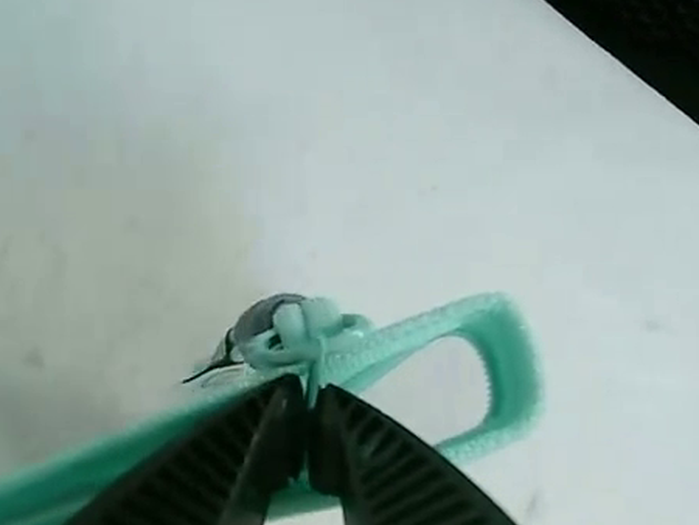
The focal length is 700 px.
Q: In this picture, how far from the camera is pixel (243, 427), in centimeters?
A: I'd say 11.9 centimeters.
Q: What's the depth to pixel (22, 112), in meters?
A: I'd say 0.318 meters.
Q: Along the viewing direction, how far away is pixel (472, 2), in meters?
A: That's 0.379 meters.
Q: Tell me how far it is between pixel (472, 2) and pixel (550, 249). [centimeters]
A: It comes to 13.7 centimeters.
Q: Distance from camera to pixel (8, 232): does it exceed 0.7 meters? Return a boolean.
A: False
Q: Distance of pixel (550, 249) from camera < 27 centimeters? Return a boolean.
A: False
